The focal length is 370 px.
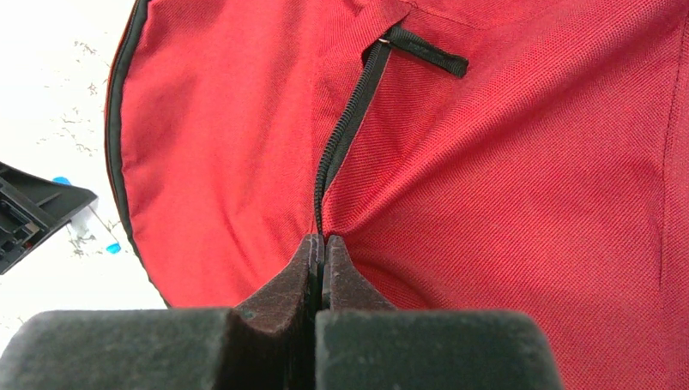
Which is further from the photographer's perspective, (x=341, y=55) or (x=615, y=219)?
(x=341, y=55)

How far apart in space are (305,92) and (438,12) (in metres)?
0.091

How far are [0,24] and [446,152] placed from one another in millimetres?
619

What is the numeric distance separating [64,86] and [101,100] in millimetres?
69

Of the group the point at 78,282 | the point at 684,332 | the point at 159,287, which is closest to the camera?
the point at 684,332

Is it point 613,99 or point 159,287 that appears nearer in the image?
point 613,99

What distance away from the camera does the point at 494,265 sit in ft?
0.620

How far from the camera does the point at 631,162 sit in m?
0.178

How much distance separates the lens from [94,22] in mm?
421

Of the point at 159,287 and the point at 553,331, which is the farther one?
the point at 159,287

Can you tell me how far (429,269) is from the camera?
0.200 metres

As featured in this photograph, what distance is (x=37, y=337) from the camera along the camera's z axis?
32 mm

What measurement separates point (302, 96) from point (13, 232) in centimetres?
27.4

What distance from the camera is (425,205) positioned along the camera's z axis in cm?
19.9

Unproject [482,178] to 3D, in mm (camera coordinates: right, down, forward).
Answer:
(71, -8, 193)

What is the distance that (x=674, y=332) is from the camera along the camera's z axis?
170 mm

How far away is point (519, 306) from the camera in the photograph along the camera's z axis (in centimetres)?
18.6

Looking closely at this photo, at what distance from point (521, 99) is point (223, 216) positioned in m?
0.203

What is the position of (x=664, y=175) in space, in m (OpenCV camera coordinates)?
(0.148, -0.009, 0.172)

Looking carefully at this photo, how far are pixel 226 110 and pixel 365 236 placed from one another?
0.454 feet

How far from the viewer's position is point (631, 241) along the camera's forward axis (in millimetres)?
174

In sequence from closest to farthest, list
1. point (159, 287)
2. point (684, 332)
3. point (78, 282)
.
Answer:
point (684, 332) → point (159, 287) → point (78, 282)

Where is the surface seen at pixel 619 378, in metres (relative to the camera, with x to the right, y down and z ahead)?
(0.131, 0.087, 0.175)
